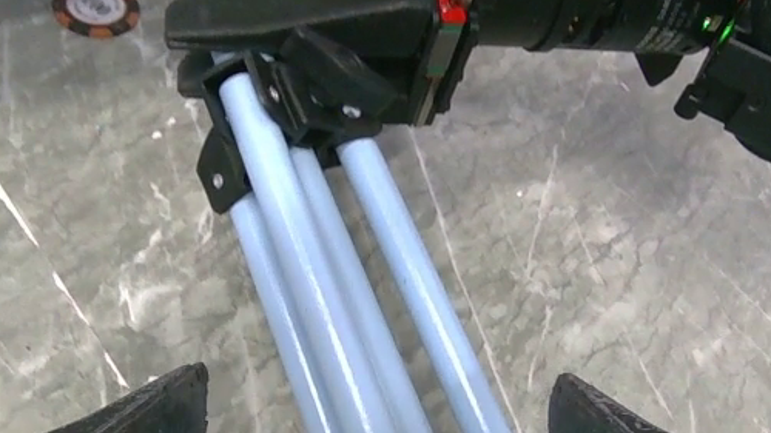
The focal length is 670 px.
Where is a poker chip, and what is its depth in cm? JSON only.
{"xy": [94, 3], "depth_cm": 32.9}
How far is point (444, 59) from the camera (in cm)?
22.3
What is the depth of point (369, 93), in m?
0.21
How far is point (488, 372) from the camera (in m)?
0.29
